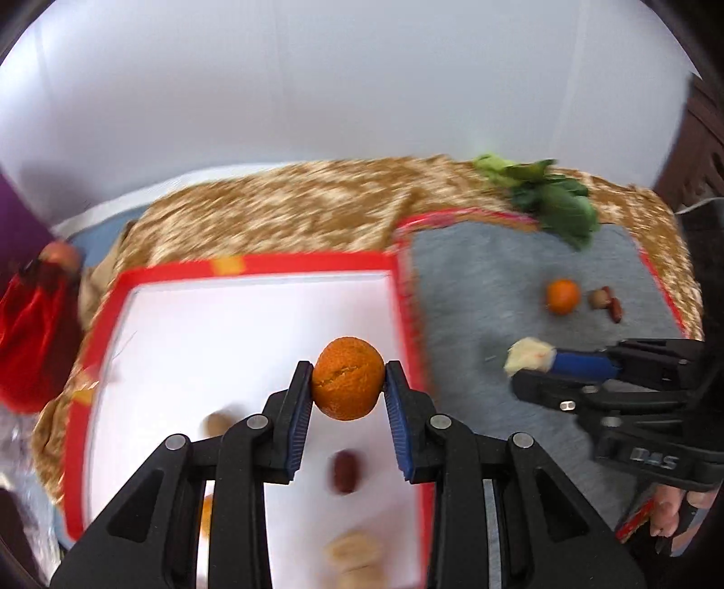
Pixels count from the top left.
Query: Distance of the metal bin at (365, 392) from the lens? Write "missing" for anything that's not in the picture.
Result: missing
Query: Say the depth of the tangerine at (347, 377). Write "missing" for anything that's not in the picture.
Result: Around 101mm.
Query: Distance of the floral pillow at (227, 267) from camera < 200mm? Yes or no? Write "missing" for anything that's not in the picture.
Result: missing
